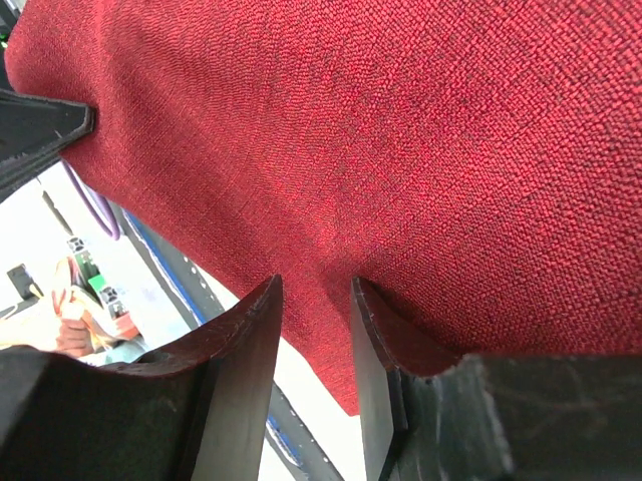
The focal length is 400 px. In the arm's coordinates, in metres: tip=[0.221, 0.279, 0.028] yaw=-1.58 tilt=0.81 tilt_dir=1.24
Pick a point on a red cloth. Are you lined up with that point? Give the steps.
Red cloth: at (442, 150)
Where the gripper would land if lowered straight down: (328, 278)
Gap right in the picture ≈ 0.037 m
Gap up in the picture ≈ 0.064 m
Picture right, in the arm's axes = (cos(yaw), sin(yaw)) = (cos(-1.58), sin(-1.58)) = (-0.009, -1.000)
Picture up, in the arm's axes = (-sin(yaw), cos(yaw)) = (1.000, -0.009)
Move = gap right × picture right + gap up × picture up = 0.037 × (-0.009, -1.000) + 0.064 × (1.000, -0.009) = (0.064, -0.038) m
Target = tip + move = (0.221, 0.279) + (0.064, -0.038) = (0.285, 0.241) m
Distance to move = √(0.064² + (-0.038)²) = 0.074 m
Lined up (within 0.02 m)? 0.074 ≥ 0.02, so no
